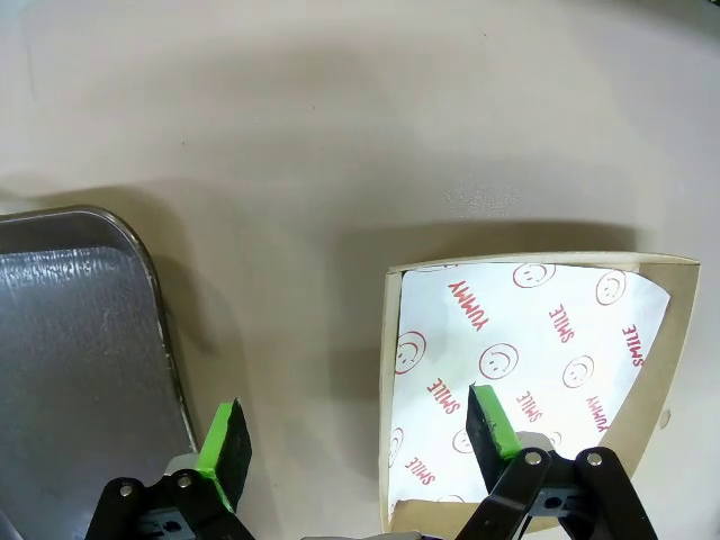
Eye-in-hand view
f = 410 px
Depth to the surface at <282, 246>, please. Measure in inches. Somewhere near 5.9 inches.
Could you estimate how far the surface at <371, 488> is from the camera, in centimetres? It's roughly 18.7 centimetres from the lens.
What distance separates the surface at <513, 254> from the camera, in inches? Looks like 5.5 inches.
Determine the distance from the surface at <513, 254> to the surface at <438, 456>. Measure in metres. ~0.103 metres
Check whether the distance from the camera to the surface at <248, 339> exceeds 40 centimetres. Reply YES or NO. NO
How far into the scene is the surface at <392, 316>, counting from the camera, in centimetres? It's about 14.9 centimetres away.
